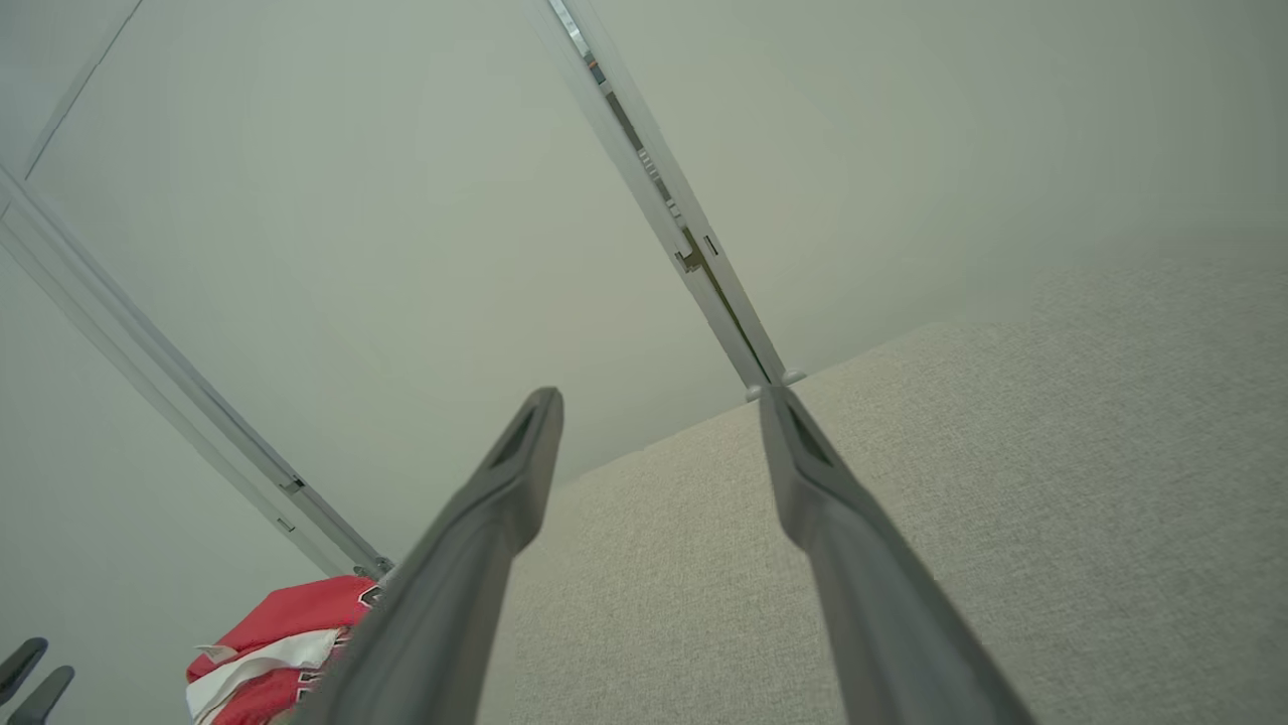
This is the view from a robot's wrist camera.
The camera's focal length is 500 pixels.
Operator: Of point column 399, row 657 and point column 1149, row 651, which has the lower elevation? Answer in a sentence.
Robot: Point column 1149, row 651 is lower.
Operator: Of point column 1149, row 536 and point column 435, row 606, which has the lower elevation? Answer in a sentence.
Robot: Point column 1149, row 536 is lower.
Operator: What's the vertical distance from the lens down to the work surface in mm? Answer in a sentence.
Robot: It's 254 millimetres up.
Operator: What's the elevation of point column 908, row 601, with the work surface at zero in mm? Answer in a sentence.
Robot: Its height is 189 millimetres.
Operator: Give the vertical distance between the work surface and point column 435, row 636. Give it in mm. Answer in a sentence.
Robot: Its height is 221 millimetres.
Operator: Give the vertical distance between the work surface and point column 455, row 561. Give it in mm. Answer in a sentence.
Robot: Its height is 223 millimetres.
